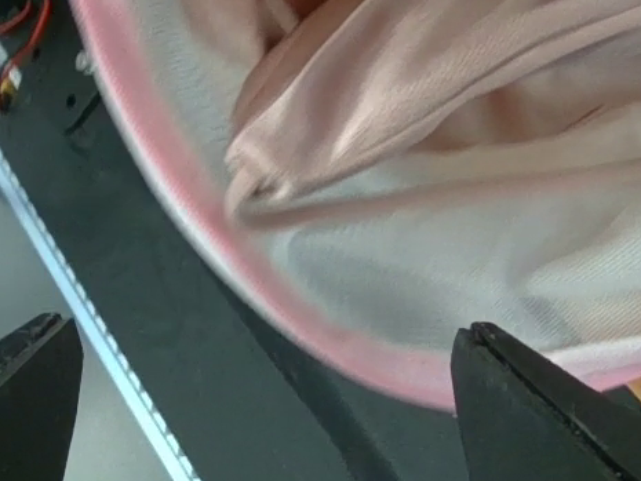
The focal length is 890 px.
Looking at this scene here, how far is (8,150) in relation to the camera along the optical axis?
437 mm

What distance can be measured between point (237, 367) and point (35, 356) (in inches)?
8.74

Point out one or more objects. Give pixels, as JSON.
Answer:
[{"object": "dusty mauve-pink fabric bra", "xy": [512, 55]}]

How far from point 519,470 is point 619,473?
0.027m

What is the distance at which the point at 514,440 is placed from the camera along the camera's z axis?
4.44 inches

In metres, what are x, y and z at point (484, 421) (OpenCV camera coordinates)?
(0.023, 0.026, 0.129)

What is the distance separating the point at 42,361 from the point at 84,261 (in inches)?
10.90

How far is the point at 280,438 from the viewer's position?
32.9 centimetres

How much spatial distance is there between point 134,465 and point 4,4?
0.231 meters

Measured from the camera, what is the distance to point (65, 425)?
5.68 inches

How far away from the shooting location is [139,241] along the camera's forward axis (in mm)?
381

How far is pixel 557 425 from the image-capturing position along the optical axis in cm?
9.9

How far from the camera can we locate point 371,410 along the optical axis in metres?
0.313

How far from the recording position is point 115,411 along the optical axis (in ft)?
1.226

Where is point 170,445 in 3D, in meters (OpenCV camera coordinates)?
(-0.061, 0.083, 0.356)
